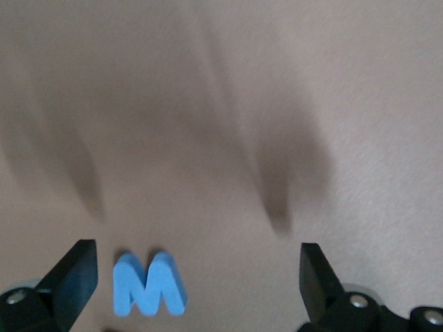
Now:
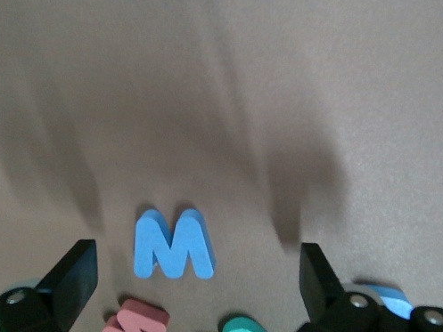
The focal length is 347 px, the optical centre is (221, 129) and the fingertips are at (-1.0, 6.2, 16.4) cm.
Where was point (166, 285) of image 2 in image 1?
[143, 320]
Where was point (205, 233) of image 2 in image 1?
[176, 274]
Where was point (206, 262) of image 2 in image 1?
[177, 300]
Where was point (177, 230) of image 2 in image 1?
[150, 274]
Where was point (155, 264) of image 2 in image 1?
[132, 303]
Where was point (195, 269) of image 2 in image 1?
[168, 306]
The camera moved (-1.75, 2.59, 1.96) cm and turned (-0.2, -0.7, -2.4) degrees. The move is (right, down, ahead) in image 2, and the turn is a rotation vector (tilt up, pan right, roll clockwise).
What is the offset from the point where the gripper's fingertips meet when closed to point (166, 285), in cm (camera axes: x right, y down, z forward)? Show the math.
In image 1: (143, 320)
Lens distortion: small
Corrected for the turn = (143, 320) rotated by (0.2, 0.7, 2.4) degrees = (140, 315)
Parallax in y = 315 − 285 = 30 px
Pixels from centre = 315 − 129 = 186 px
Depth = (focal length × move down − pixels from centre × move ahead) ÷ parallax = (347 × 2.59 − 186 × 1.96) ÷ 30 = (898.73 − 364.56) ÷ 30 = 534.17 ÷ 30 = 17.8 cm
Right of the camera = (x − centre x) × depth ÷ focal length = (166 − 221) × 17.8 ÷ 347 = -2.8 cm
Down from the camera = (y − centre y) × depth ÷ focal length = (285 − 129) × 17.8 ÷ 347 = 8.0 cm
From the fingertips = (right, down, depth) − fingertips = (-2.8, 8.0, 17.8) − (-1.0, 6.2, 16.4) = (-1.8, 1.8, 1.4) cm
Is that point where the fingertips would close? no
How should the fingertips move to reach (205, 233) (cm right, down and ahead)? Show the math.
In image 1: (176, 274)
Lens distortion: small
Corrected for the turn = (176, 274) rotated by (0.2, 0.7, 2.4) degrees = (174, 270)
Parallax in y = 270 − 233 = 37 px
Pixels from centre = 270 − 129 = 141 px
Depth = (focal length × move down − pixels from centre × move ahead) ÷ parallax = (347 × 2.59 − 141 × 1.96) ÷ 37 = (898.73 − 276.36) ÷ 37 = 622.37 ÷ 37 = 16.8 cm
Right of the camera = (x − centre x) × depth ÷ focal length = (205 − 221) × 16.8 ÷ 347 = -0.8 cm
Down from the camera = (y − centre y) × depth ÷ focal length = (233 − 129) × 16.8 ÷ 347 = 5.0 cm
From the fingertips = (right, down, depth) − fingertips = (-0.8, 5.0, 16.8) − (-1.0, 6.2, 16.4) = (0.2, -1.2, 0.4) cm
Is that point where the fingertips would close? maybe
